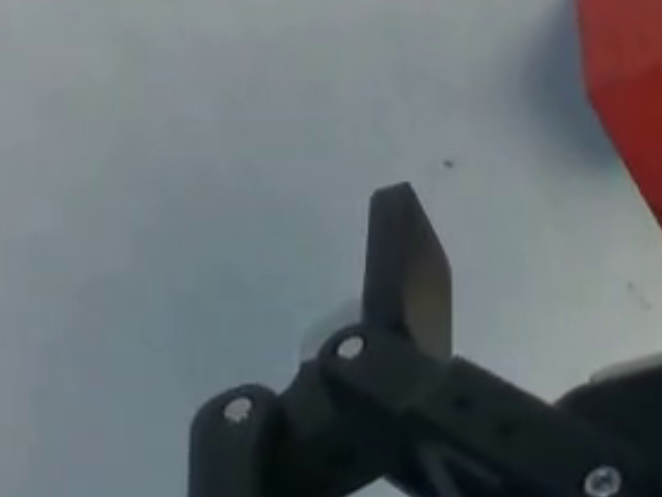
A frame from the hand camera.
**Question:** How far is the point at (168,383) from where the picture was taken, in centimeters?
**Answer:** The camera is 40.6 cm from the point at (168,383).

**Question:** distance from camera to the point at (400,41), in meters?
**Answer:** It's about 0.338 m away.

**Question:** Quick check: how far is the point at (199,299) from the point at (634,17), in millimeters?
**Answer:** It's about 146 mm.

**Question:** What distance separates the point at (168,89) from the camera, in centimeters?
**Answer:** 35.2 cm.

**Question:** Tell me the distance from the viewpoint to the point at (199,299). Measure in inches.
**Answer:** 15.3 in from the camera.

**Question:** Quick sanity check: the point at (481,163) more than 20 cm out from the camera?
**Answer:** Yes.

